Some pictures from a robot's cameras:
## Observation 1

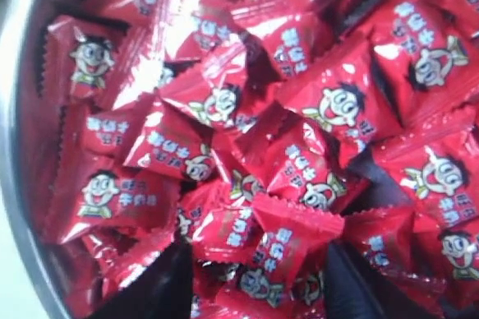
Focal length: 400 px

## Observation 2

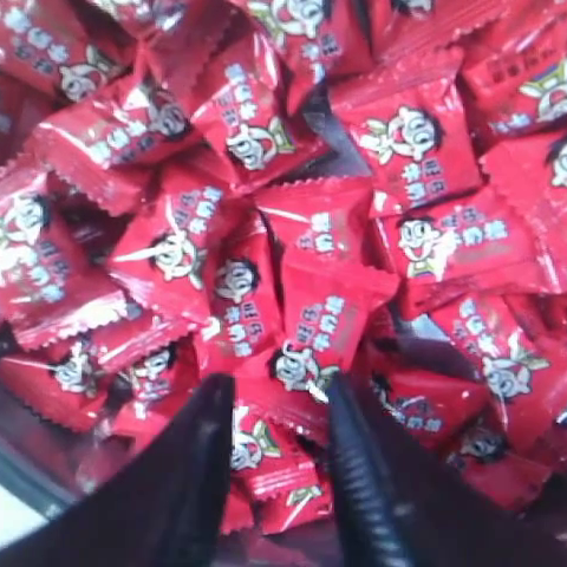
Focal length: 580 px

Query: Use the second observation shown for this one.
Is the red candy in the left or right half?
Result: right
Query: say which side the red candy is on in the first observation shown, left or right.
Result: right
